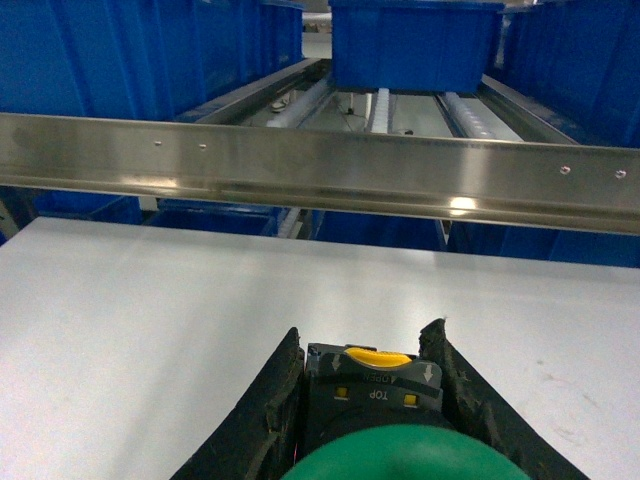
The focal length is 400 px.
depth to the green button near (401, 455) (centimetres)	6
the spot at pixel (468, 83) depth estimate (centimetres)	86
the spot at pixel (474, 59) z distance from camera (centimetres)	84
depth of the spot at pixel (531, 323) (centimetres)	46
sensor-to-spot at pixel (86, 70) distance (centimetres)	44
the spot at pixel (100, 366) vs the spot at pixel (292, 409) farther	spot at pixel (100, 366)
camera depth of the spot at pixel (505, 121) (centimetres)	69
